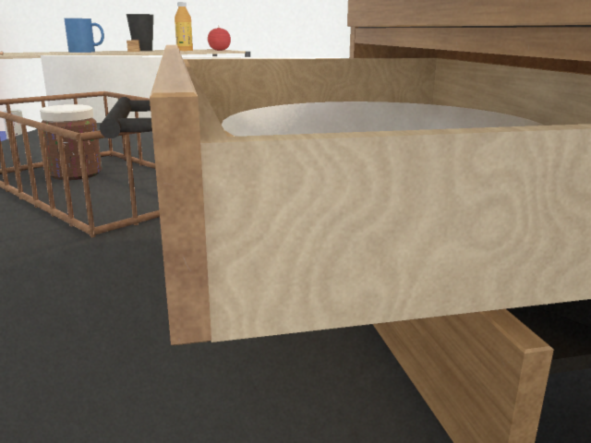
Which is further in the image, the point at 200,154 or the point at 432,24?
the point at 432,24

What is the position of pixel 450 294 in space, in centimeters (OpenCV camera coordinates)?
(5.2, 2.5, 17.6)

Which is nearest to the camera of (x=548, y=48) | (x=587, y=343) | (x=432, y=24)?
(x=548, y=48)

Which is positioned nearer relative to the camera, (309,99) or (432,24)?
(432,24)

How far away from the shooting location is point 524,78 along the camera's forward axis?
1.440ft

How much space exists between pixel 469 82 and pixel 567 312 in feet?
0.861

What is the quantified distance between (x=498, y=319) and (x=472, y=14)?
0.207 metres

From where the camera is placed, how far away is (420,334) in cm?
27.4

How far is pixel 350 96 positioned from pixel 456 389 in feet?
1.308

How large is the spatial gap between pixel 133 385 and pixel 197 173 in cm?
21.4

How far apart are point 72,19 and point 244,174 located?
1.682m

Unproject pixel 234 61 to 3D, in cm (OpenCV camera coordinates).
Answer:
(-6.3, -16.4, 53.8)

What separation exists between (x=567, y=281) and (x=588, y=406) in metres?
0.062

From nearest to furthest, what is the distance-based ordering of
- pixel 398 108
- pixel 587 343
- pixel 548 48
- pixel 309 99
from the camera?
pixel 548 48 < pixel 587 343 < pixel 398 108 < pixel 309 99

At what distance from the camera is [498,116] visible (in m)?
0.428

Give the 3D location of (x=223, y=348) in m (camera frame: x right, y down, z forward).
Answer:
(-0.048, 0.084, 0.349)

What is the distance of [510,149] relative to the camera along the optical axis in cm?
16.2

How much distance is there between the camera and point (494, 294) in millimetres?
180

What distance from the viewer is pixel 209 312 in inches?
6.15

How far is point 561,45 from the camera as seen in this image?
0.270 meters

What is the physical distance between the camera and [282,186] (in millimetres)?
150

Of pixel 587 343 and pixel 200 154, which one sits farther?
pixel 587 343

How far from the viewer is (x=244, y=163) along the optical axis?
145 mm
